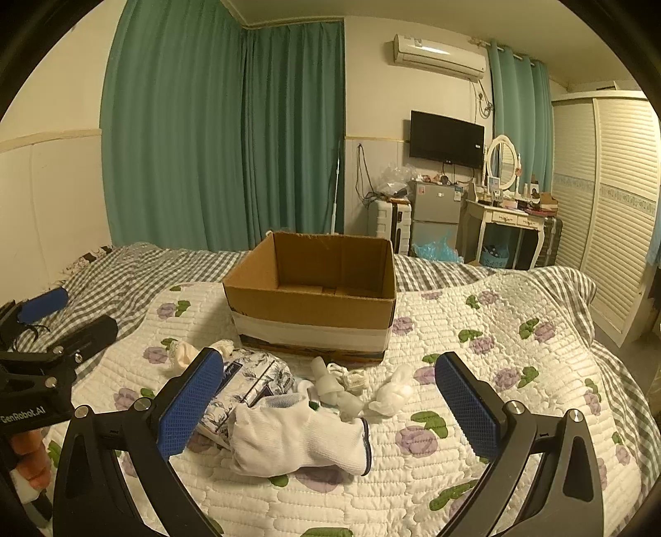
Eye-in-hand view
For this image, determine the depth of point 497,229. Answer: 200 cm
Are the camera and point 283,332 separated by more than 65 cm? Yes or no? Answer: no
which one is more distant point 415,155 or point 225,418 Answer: point 415,155
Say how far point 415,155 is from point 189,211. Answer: 181 cm
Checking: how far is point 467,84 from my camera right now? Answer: 162 cm
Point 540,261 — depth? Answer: 180 cm
